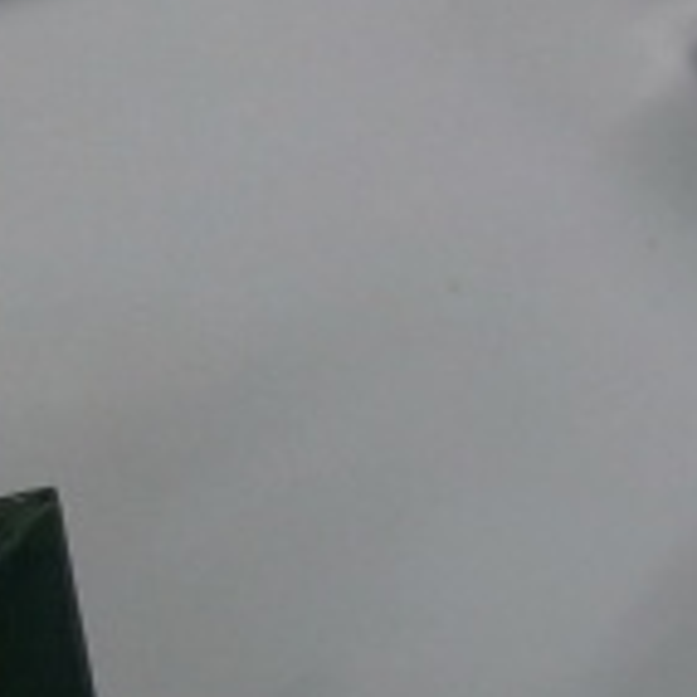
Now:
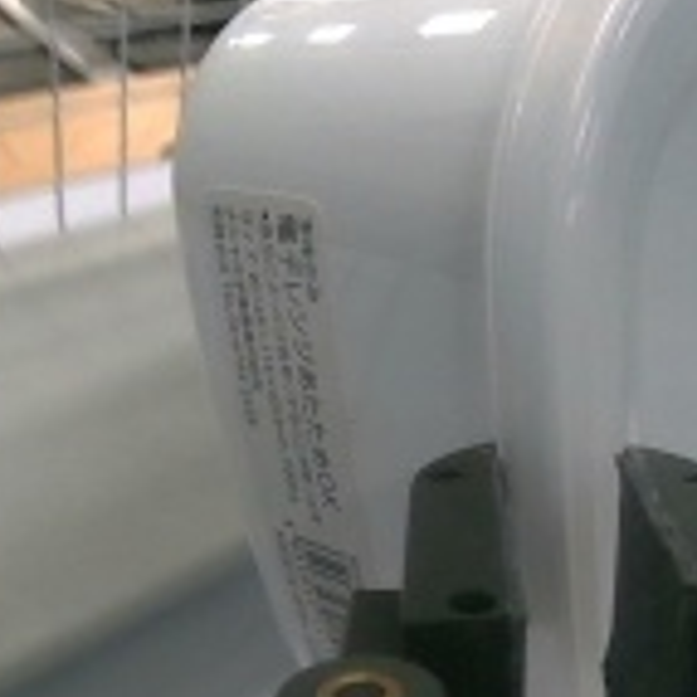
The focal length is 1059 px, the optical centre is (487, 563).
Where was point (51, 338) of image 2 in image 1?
out of view
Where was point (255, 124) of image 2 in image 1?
out of view
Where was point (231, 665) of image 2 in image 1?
out of view
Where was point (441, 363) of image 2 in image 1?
out of view
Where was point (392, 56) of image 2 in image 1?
out of view
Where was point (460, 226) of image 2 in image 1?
out of view
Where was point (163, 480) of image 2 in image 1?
out of view
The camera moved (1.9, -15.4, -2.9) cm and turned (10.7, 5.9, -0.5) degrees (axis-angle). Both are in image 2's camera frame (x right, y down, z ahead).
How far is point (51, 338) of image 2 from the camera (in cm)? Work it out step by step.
Match in image 1: out of view, so can't triangulate
Depth by eye ≈ 34.6 cm
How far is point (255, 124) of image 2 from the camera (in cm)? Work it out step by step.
Match in image 1: out of view, so can't triangulate
Depth by eye ≈ 14.2 cm
